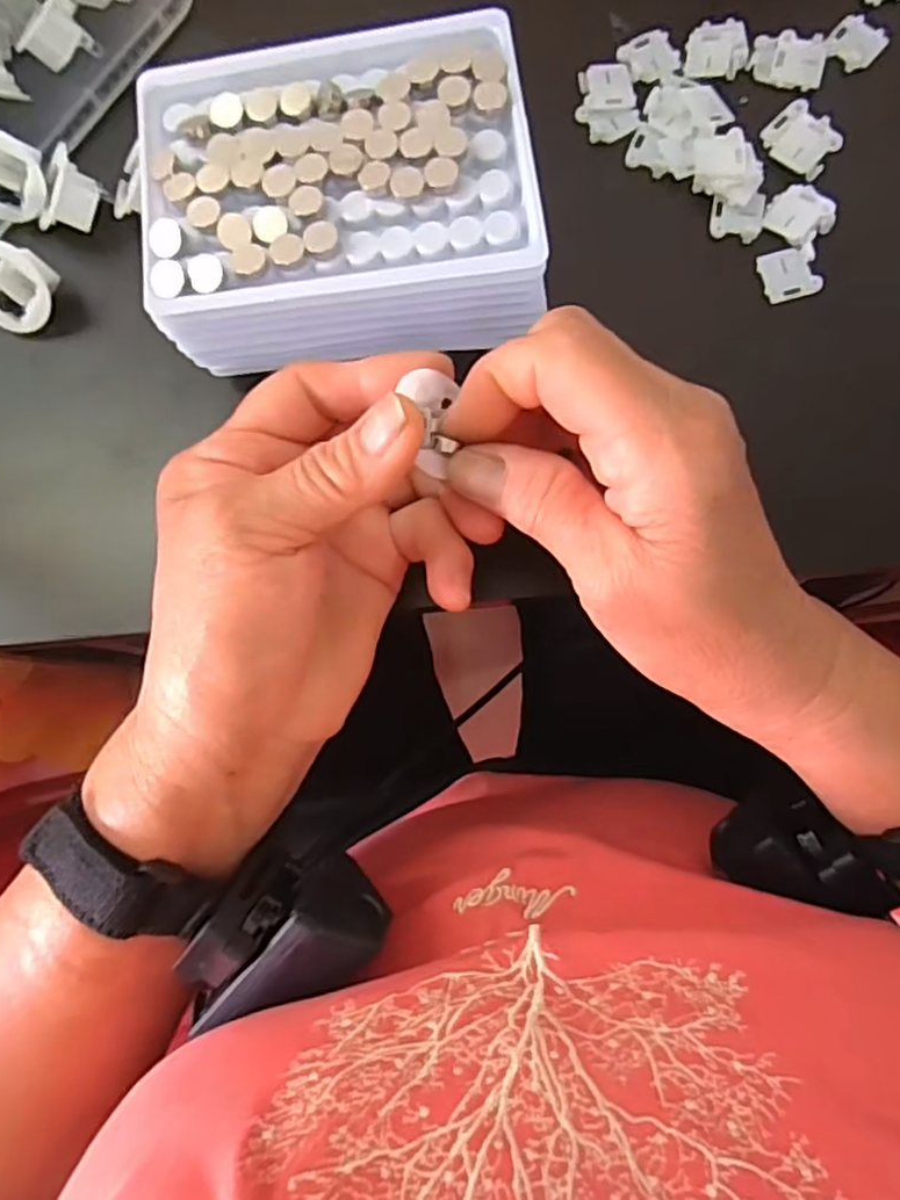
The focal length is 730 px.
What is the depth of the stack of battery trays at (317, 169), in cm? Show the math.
Opposite edges: (139, 190), (540, 190)
True span: about 14.5 cm
Span in the image = 540 - 139 = 401 px
Distance from the camera = focal length * true span / span in the image = 730 * 14.5 / 401 = 26.4 cm
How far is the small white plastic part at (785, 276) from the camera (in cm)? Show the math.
Opposite edges: (763, 293), (821, 276)
True span: about 2.4 cm
Span in the image = sqrt((821 - 763)^2 + (293 - 276)^2) = 60 px
Distance from the camera = focal length * true span / span in the image = 730 * 2.4 / 60 = 29.2 cm
